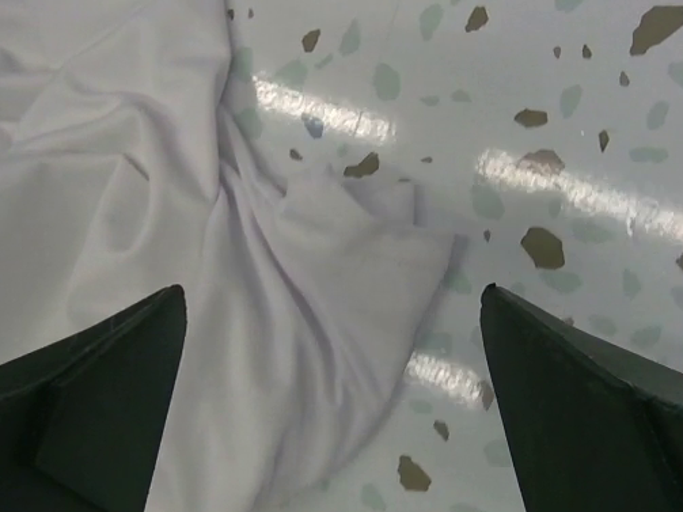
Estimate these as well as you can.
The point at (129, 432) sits 0.110 m from the camera.
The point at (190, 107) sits 0.289 m from the camera.
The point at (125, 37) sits 0.303 m from the camera.
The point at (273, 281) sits 0.281 m from the camera.
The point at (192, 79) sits 0.289 m from the camera.
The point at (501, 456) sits 0.250 m from the camera.
